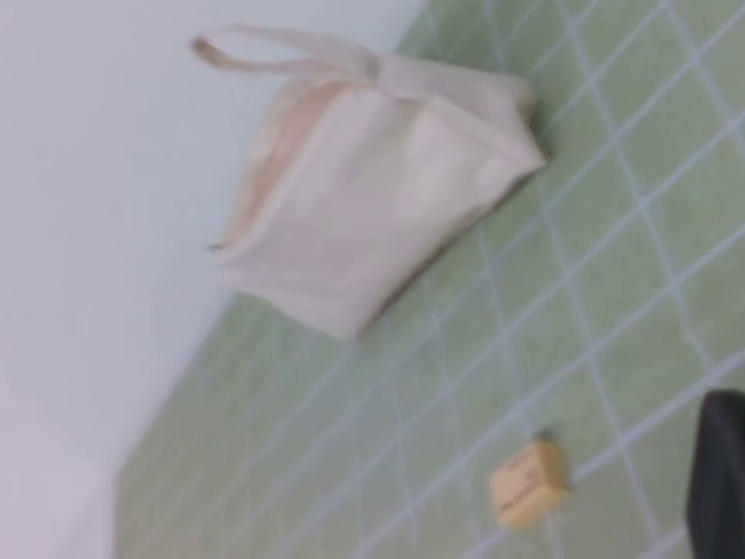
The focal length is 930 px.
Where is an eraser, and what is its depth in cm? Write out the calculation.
Position in the image: (527, 484)
Edges: (509, 459), (551, 509)
Apparent size = √((551 − 509)² + (509 − 459)²) = 65 px
True size ≈ 2.8 cm
Distance from the camera = focal length × true size / apparent size = 930 × 2.8 / 65 = 40.1 cm
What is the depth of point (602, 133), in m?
0.41
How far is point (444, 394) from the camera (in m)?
0.46
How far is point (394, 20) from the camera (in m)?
0.62
